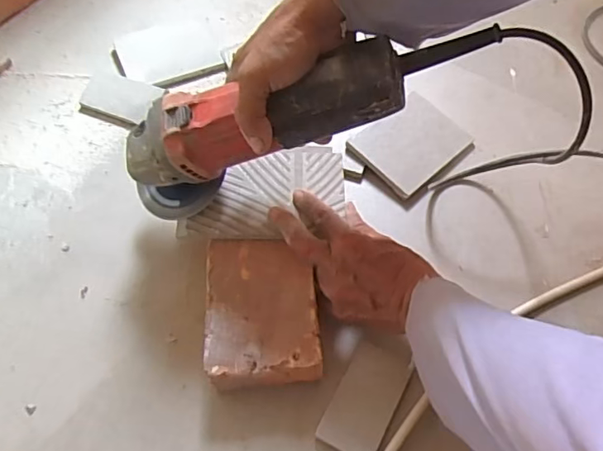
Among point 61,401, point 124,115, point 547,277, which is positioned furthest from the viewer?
point 124,115

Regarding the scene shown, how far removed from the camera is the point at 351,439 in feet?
1.441

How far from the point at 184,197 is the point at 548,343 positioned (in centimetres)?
32.9

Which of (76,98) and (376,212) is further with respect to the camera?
(76,98)

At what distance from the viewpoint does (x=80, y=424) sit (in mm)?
453

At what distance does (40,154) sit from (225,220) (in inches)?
9.90

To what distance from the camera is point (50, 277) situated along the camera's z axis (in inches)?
20.28

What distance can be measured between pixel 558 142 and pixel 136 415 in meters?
0.522

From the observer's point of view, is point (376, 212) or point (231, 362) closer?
point (231, 362)

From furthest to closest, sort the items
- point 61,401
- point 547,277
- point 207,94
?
point 547,277
point 61,401
point 207,94

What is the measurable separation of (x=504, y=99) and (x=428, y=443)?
409mm

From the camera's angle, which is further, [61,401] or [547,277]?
[547,277]

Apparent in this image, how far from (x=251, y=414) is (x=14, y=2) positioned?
23.36 inches

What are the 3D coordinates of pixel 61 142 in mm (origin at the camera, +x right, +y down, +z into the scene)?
(-266, -92, 593)

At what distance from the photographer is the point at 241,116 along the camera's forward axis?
374 millimetres

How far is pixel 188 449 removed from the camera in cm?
44.2

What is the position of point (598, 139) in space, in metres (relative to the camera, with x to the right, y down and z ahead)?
(0.337, -0.098, 0.598)

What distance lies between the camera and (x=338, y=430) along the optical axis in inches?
17.43

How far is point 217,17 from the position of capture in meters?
0.685

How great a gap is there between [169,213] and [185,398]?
0.165 m

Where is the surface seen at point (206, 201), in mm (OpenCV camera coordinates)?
(-86, -21, 485)

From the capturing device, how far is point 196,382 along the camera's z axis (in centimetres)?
47.1

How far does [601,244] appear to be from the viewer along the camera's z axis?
53.8cm
